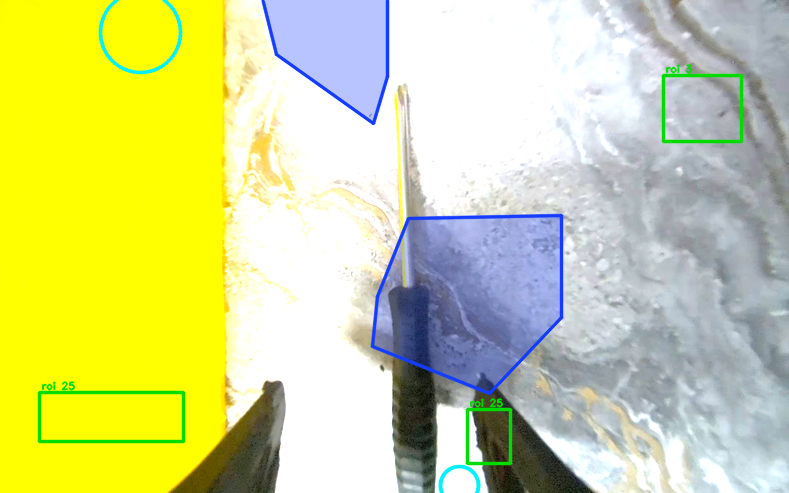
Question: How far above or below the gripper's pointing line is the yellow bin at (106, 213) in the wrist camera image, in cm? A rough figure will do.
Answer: 6 cm up.

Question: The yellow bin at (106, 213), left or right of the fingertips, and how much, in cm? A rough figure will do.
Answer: It comes to 8 cm left.

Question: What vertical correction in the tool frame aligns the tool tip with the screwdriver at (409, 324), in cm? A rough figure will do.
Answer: Jog 2 cm up.

